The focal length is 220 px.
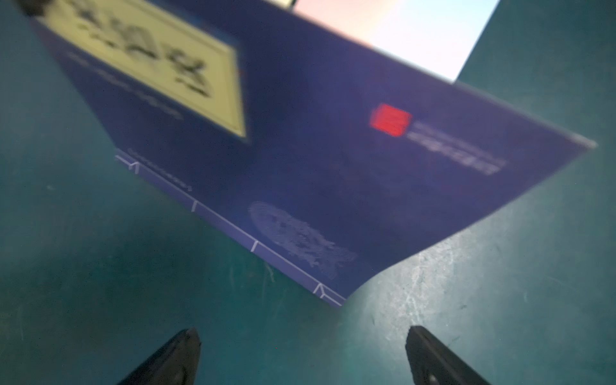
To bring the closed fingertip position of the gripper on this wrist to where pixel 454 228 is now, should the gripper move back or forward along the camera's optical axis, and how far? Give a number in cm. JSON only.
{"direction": "back", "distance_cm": 3.1}

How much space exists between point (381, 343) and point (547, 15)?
210mm

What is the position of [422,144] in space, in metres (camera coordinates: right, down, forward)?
(0.028, -0.012, 0.050)

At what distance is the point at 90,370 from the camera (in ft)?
0.594

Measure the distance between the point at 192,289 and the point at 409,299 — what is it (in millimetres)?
154

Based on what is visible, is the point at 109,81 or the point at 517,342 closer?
the point at 109,81

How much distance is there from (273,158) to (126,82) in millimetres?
67

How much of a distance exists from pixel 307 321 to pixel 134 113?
0.153 metres

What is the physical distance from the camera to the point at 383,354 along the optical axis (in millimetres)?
148

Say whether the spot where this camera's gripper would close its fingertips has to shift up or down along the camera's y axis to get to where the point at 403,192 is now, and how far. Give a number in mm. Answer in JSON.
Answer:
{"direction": "up", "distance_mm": 52}

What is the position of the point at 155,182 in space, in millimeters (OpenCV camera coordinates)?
(-108, -11, 156)

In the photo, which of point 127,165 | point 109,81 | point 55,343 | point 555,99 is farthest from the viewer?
point 55,343

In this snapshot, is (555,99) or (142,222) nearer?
(555,99)

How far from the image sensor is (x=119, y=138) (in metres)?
0.131

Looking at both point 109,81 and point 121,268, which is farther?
point 121,268

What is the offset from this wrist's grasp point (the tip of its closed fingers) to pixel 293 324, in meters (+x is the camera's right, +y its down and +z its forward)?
(-0.008, 0.033, 0.058)

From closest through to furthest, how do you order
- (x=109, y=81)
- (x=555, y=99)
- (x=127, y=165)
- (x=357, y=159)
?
1. (x=357, y=159)
2. (x=109, y=81)
3. (x=555, y=99)
4. (x=127, y=165)

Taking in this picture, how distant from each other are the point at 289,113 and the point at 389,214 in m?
0.044

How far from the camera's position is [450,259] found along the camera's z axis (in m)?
0.138

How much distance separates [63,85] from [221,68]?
195 millimetres

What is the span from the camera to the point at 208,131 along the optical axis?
84 mm

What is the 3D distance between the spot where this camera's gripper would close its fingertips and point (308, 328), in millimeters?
67

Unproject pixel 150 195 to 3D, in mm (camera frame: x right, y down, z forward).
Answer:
(-115, -2, 160)

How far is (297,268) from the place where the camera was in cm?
14.7

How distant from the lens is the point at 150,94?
0.084 m

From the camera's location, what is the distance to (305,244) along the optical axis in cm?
11.7

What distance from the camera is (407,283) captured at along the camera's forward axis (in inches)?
5.59
